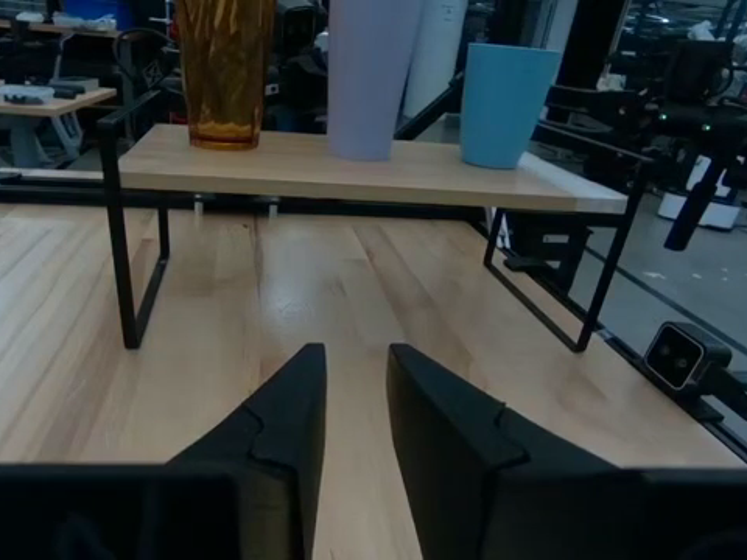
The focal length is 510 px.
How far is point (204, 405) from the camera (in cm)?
36.2
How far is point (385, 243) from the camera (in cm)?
68.4
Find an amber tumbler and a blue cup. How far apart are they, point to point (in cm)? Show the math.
Amber tumbler: pixel (224, 25), depth ≈ 41.7 cm
Blue cup: pixel (508, 70), depth ≈ 43.5 cm
Offset across the image ≈ 24.4 cm
Depth offset = 43.5 - 41.7 = 1.8 cm
Total distance = √(offset across the image² + depth offset²) = √(24.4² + 1.8²) = 24.5 cm
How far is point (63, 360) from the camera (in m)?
0.391
